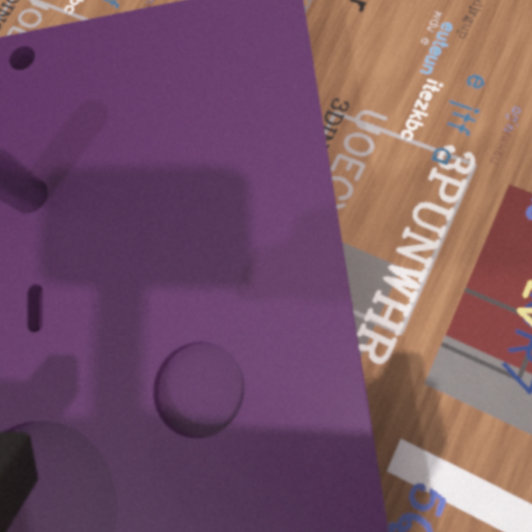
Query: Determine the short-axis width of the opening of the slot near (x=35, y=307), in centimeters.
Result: 0.5
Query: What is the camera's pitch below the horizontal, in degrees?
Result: 73
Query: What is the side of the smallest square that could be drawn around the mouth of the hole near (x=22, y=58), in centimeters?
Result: 1.0
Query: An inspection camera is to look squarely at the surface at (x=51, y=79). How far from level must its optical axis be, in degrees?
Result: 90
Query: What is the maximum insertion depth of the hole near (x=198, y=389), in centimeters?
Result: 0.5
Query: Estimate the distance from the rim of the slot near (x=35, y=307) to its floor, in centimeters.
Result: 0.7
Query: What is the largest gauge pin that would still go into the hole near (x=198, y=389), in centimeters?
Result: 2.9
